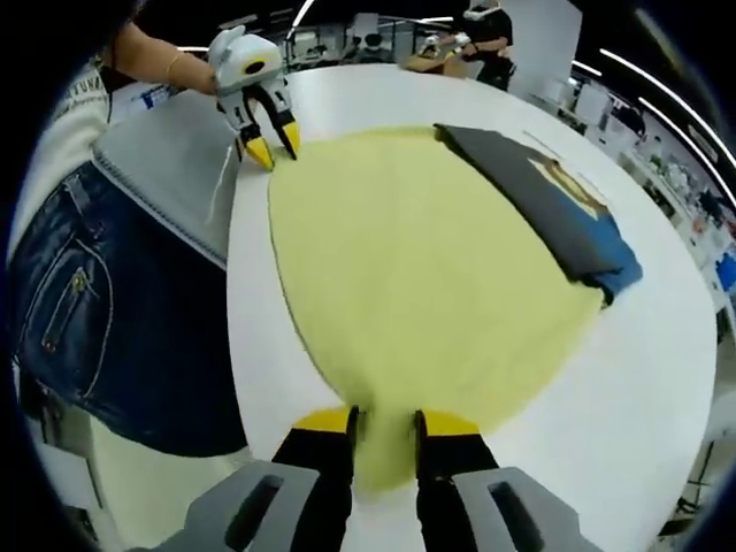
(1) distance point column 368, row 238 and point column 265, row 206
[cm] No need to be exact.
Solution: 11 centimetres
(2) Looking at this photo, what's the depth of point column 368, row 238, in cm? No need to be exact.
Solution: 18 centimetres
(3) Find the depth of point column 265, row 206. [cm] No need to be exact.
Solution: 20 centimetres
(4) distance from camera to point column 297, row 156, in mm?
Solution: 249 millimetres
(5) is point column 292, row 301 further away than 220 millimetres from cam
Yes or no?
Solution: no
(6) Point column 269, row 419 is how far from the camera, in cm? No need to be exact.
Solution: 11 centimetres
